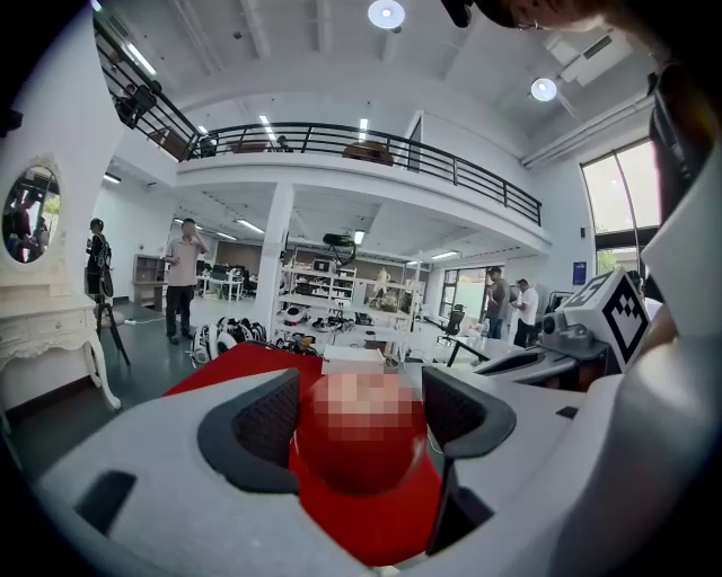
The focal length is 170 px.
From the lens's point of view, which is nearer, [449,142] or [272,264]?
[272,264]

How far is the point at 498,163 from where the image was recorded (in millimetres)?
2842

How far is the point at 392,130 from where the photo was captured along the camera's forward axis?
407.9 cm

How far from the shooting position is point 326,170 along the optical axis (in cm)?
212.8

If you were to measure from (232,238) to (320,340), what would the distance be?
5.941 meters

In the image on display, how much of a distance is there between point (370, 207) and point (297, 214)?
2025mm

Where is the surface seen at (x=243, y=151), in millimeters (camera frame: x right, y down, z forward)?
(-2147, -2451, 2230)

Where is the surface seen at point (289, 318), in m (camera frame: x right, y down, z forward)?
(-1.064, 0.476, 2.379)

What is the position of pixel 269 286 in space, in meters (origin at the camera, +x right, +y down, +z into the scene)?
(-1.260, 0.008, 2.157)

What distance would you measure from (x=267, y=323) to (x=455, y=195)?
11.076 ft

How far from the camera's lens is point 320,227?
4.939 metres

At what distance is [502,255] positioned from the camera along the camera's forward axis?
13.514 feet

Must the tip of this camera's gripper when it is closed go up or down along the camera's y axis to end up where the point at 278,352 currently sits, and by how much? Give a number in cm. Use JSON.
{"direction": "down", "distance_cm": 25.4}

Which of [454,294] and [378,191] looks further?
[454,294]

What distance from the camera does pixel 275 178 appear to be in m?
2.077

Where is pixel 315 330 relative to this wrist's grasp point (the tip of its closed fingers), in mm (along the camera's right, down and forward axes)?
(-656, 573, 2191)

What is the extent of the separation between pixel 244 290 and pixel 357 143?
20.940ft

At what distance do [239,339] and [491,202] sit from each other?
170.47 inches

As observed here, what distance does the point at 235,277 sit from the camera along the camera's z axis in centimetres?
536.7

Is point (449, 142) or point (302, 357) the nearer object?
point (302, 357)

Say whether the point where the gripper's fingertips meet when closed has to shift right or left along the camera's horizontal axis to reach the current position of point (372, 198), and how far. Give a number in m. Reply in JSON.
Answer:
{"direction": "right", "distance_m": 0.158}

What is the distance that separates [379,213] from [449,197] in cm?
129.9

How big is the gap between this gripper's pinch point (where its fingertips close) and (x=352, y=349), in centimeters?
65.7

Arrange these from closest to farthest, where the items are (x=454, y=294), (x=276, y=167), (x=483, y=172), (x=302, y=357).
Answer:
1. (x=302, y=357)
2. (x=276, y=167)
3. (x=483, y=172)
4. (x=454, y=294)

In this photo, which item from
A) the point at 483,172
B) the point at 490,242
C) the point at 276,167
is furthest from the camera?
the point at 490,242

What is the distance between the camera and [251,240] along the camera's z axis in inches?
234.75

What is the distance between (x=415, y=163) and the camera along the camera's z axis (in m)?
2.663
